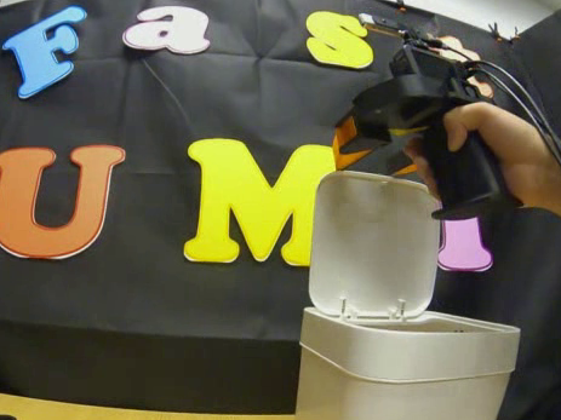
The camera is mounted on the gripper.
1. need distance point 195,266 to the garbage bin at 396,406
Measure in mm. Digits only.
526
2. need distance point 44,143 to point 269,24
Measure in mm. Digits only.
659
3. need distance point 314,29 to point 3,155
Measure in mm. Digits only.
842
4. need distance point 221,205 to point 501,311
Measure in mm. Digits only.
744
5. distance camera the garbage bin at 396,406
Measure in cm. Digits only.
26.3
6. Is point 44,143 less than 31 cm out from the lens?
no
